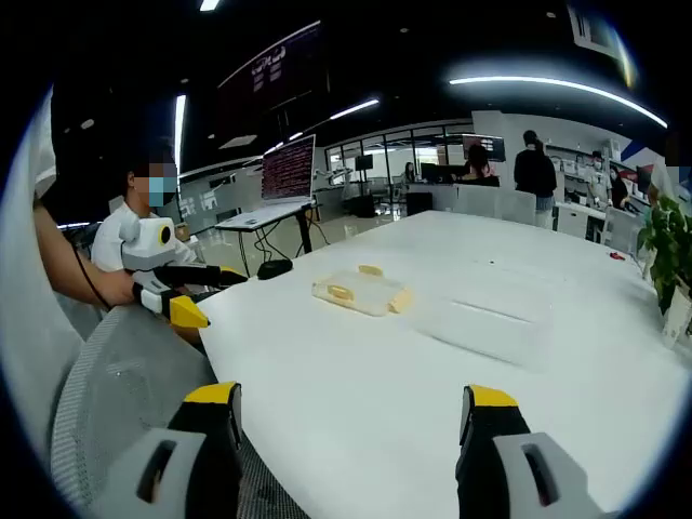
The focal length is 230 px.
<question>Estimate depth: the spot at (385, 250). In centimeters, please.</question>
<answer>65 cm</answer>
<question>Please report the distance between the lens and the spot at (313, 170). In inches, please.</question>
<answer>27 in</answer>
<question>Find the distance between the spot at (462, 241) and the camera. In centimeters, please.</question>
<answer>65 cm</answer>
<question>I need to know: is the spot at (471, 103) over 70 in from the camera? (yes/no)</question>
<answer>yes</answer>
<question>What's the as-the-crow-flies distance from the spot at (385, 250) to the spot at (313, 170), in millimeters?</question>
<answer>356 mm</answer>
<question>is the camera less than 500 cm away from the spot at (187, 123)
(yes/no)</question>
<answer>yes</answer>
